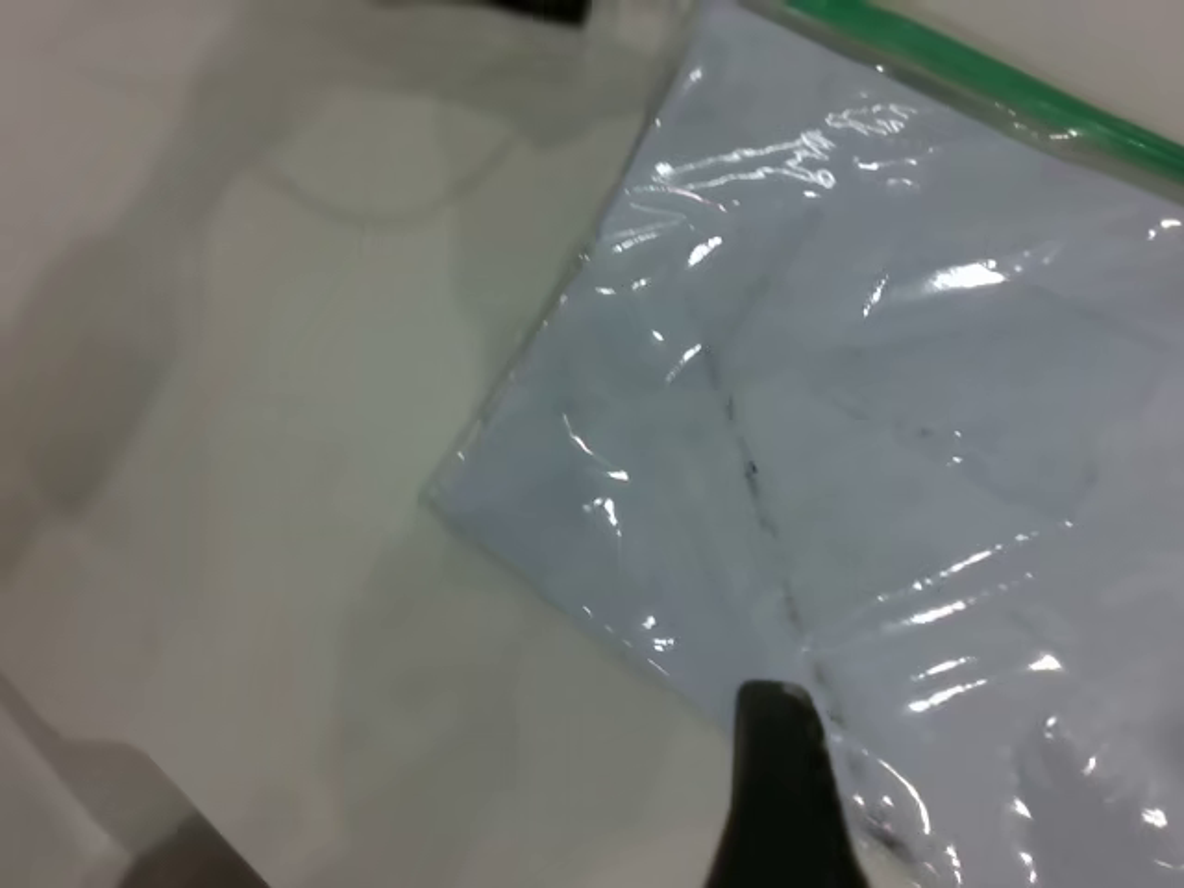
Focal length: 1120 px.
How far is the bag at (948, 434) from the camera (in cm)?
34.9
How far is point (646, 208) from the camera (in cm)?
41.7
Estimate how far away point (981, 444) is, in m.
0.349
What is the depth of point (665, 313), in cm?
40.4
